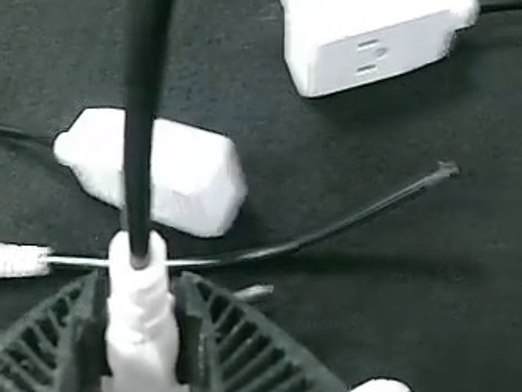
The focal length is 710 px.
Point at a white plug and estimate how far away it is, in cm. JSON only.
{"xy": [139, 388], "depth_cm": 12.2}
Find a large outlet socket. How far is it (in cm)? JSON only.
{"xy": [371, 29], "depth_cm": 21.4}
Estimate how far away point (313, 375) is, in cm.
10.0
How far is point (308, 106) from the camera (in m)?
0.23
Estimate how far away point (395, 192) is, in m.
0.21
